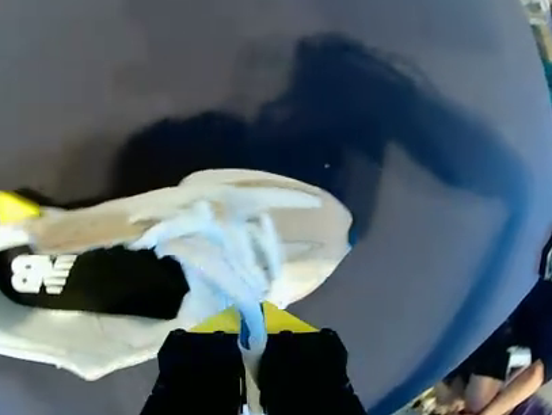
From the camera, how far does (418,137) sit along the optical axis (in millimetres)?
269

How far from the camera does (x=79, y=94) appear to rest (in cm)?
16.9

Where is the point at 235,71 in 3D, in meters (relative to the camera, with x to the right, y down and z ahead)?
(-0.031, -0.107, 0.205)

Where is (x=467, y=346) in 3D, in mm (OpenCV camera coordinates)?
(342, 246, 378)

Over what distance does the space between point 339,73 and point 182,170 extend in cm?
16.0

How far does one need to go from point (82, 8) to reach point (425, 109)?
349 millimetres

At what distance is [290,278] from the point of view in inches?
6.89

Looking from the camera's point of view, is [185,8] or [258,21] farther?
[258,21]

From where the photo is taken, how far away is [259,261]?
14.7cm

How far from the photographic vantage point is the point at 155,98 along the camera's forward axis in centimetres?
18.9

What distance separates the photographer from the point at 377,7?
0.773 ft

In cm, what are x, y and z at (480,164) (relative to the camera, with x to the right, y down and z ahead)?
(28.0, -5.5, 31.3)

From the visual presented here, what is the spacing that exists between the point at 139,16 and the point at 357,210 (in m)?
0.255

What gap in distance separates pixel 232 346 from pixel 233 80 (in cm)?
18.9

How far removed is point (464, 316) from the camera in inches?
13.84

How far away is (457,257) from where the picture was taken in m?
0.318

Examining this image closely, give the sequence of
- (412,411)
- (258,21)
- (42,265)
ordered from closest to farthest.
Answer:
(42,265), (258,21), (412,411)

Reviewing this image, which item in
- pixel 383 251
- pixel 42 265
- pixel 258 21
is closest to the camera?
pixel 42 265

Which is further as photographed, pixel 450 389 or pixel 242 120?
pixel 450 389

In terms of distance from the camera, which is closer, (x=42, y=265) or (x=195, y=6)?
(x=42, y=265)

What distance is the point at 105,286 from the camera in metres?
0.167

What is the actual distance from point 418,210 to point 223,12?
0.270 meters

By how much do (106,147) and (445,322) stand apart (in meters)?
0.452
